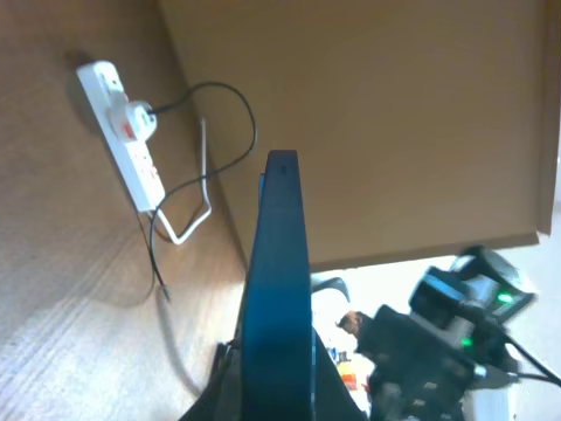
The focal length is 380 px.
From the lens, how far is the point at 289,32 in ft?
2.660

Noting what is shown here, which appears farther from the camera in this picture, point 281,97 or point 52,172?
point 281,97

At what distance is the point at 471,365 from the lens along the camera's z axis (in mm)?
321

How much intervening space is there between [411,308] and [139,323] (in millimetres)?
348

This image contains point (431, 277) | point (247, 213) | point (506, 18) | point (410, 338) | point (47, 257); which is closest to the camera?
point (431, 277)

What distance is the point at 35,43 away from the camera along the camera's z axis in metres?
0.415

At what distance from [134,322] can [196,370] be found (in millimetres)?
472

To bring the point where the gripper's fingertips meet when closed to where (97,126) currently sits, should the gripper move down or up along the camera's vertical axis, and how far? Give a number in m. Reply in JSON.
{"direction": "up", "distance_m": 0.143}

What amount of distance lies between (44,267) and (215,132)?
0.610 metres

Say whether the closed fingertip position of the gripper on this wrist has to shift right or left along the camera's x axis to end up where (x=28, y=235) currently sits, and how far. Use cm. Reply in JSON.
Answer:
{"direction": "left", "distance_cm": 23.5}

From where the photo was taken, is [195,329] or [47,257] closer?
[47,257]

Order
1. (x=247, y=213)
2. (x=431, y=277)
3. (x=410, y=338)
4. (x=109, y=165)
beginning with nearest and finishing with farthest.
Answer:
(x=431, y=277) < (x=410, y=338) < (x=109, y=165) < (x=247, y=213)

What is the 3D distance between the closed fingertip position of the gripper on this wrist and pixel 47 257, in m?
0.359

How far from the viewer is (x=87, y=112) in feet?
1.580

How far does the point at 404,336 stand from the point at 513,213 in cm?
81.0

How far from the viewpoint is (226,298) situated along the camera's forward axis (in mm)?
850

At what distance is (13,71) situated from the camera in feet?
1.234

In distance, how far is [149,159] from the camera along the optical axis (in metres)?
0.564

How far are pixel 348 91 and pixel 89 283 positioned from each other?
666 millimetres

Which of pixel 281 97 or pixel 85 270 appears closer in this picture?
pixel 85 270

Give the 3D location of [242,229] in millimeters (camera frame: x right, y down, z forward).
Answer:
(-103, 53, 1042)

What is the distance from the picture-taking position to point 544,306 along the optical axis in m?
2.864

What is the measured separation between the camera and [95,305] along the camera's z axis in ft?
1.394

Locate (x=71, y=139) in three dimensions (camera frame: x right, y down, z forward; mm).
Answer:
(-241, -82, 441)

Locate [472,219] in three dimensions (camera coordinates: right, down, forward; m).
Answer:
(0.503, 0.023, 0.980)

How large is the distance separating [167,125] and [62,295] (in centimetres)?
41.8

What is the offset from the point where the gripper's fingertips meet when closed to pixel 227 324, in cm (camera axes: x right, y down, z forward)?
(-11.6, 21.4, 73.2)
